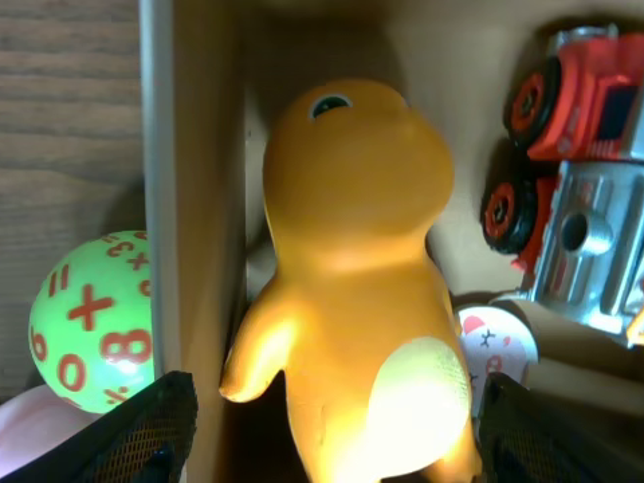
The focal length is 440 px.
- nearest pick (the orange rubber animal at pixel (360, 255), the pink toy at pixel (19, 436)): the orange rubber animal
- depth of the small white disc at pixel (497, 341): 20 centimeters
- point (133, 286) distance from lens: 14 centimeters
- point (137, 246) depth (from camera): 15 centimeters
